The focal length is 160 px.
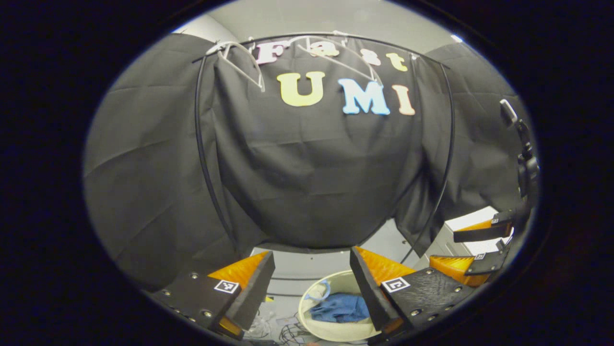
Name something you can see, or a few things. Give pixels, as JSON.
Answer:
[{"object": "hamper", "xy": [336, 279]}]

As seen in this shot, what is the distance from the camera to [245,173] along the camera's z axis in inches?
39.70

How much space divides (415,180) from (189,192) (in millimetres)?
1720

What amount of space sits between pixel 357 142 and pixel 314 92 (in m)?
0.469

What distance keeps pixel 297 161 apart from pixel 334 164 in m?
0.234

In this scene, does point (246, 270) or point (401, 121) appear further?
point (401, 121)

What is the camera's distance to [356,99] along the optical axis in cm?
85.4

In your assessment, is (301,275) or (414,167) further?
(414,167)

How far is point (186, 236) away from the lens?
26.86 inches

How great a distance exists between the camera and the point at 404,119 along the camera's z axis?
903mm

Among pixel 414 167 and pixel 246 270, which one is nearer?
pixel 246 270

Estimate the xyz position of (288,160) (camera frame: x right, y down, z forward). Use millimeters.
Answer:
(-119, -112, 957)

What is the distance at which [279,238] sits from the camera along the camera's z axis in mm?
1186

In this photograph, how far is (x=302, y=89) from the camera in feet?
2.953

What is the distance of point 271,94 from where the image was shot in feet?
2.943

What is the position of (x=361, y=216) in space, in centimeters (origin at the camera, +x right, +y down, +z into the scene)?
(42.5, 35.1, 109.5)

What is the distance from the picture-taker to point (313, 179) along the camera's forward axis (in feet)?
3.223

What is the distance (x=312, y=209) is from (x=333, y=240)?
40.7cm
